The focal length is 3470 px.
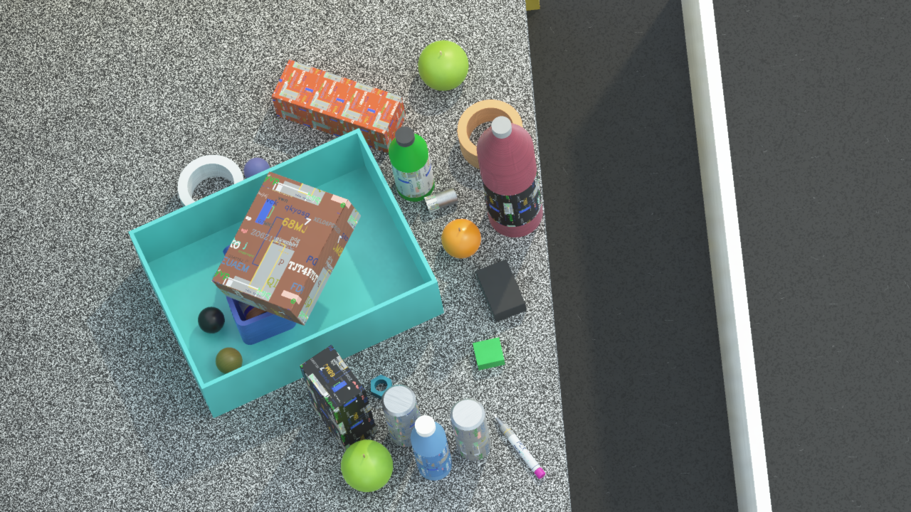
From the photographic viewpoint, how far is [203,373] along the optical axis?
5471 mm

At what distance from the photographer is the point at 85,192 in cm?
562.6

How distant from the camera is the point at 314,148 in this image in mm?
5489

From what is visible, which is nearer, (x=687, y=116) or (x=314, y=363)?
(x=314, y=363)

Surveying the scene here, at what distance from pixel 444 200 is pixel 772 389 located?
90.8 cm

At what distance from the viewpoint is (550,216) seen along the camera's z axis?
6.335 m

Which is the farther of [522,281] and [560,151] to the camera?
[560,151]

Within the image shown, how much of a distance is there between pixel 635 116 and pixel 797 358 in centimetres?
56.9

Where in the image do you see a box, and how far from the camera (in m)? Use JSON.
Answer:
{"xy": [500, 290], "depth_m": 5.458}

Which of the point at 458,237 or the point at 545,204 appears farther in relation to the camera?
the point at 545,204

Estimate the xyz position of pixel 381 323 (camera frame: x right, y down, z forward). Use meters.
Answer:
(-0.116, 0.105, 5.412)

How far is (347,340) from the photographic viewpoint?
5.414 m

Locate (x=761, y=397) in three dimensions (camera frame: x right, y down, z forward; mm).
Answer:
(544, 252, 6151)

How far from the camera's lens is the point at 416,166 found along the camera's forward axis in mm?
5460

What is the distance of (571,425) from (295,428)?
86.8 centimetres

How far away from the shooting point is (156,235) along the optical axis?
549.1cm

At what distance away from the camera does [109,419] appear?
5.455 m

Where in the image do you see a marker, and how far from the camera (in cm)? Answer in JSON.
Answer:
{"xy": [520, 449], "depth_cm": 536.0}

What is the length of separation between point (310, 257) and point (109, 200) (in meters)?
0.441
